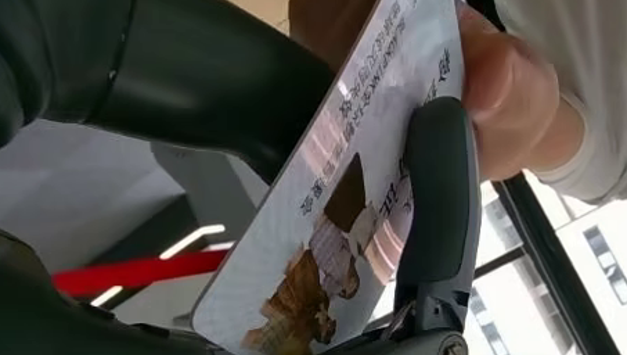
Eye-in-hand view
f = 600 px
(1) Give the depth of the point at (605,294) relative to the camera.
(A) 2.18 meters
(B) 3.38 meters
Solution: (B)
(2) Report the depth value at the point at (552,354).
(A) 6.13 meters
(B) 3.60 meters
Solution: (B)
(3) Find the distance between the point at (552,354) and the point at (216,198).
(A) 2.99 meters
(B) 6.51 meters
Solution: (A)
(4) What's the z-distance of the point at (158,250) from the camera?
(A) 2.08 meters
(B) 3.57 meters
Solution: (B)
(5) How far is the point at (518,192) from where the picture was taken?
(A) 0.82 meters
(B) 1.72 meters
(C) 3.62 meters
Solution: (C)
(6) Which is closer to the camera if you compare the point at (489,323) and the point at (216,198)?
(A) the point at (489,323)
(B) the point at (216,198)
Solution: (B)
